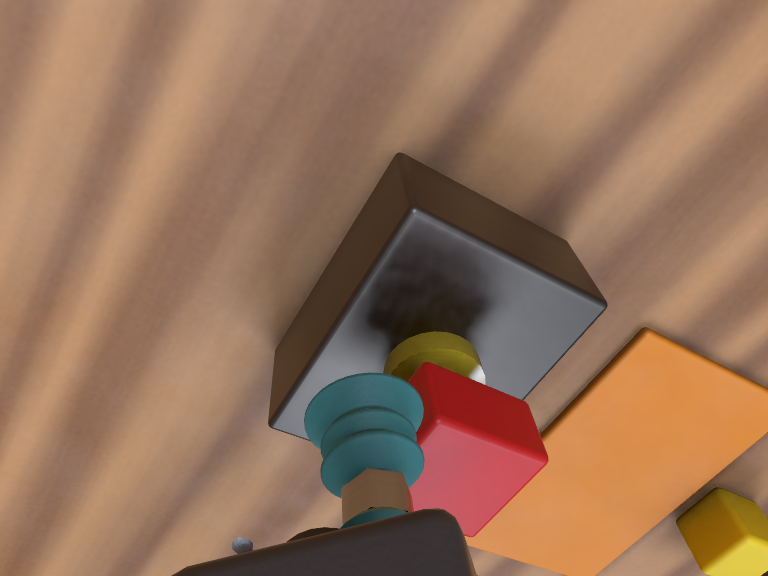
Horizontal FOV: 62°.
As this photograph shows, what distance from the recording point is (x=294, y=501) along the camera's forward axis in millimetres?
285

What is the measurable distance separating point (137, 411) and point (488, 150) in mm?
165

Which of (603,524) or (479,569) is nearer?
(603,524)

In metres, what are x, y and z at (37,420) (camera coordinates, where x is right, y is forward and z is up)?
(-0.134, 0.247, -0.051)

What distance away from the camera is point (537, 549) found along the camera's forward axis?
0.31m

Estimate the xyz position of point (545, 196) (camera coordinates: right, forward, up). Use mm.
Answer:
(54, 211, 30)

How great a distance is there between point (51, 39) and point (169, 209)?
2.22 inches

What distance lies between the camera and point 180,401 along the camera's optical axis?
9.74 inches

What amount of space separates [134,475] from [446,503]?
162 mm

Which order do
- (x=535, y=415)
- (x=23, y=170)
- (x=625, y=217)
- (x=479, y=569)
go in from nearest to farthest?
(x=23, y=170)
(x=625, y=217)
(x=535, y=415)
(x=479, y=569)

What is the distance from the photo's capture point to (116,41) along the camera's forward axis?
174mm

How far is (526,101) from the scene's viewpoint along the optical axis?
0.19 m

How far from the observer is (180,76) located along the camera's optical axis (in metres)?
0.18

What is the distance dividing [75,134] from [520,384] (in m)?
0.15

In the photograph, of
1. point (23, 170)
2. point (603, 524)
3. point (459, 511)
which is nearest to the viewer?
point (459, 511)

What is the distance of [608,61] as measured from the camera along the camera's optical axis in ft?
0.62

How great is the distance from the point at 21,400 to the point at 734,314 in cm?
27.5

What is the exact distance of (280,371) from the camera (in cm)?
21.6

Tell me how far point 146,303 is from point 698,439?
0.23 meters

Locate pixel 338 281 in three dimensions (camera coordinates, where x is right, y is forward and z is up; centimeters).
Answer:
(-1.4, 19.7, 0.2)

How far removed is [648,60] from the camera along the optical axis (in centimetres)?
18.9

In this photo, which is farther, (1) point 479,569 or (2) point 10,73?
(1) point 479,569
